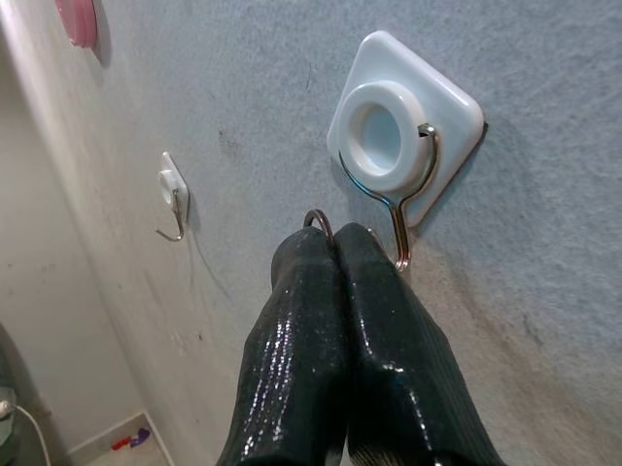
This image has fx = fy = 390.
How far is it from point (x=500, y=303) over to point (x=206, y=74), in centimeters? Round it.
Somewhere around 16 cm.
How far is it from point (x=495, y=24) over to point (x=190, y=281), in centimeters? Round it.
Somewhere around 31 cm.
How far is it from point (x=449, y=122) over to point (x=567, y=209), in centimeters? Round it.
Somewhere around 3 cm.
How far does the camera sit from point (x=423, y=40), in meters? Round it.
Roughly 0.09 m.
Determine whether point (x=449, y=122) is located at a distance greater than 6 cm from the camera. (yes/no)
yes
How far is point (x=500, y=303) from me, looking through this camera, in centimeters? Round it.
10 cm from the camera.
